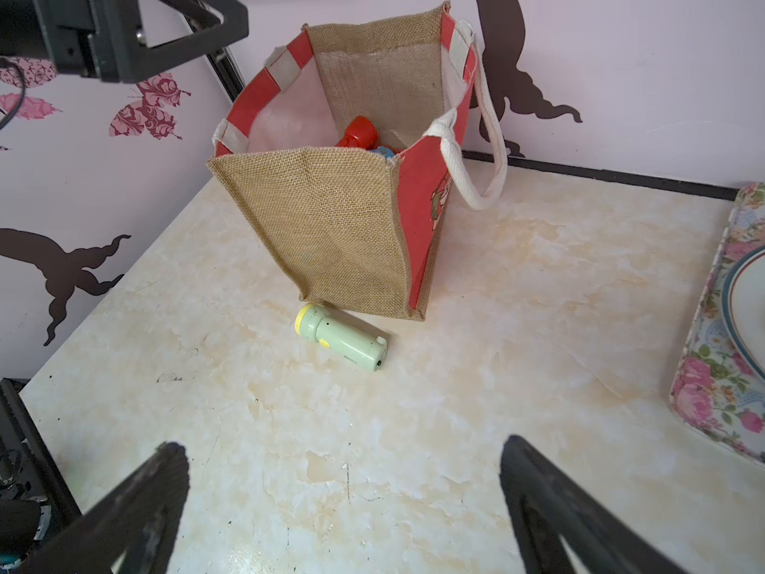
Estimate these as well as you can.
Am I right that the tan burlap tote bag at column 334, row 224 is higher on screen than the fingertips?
Yes.
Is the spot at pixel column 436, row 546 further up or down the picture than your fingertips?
In the picture, the spot at pixel column 436, row 546 appears further down.
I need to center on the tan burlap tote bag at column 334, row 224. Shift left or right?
With respect to the fingers, the tan burlap tote bag at column 334, row 224 is located on the left.
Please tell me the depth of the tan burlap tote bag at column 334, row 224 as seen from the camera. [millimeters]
The z-distance from the camera to the tan burlap tote bag at column 334, row 224 is 318 millimetres.
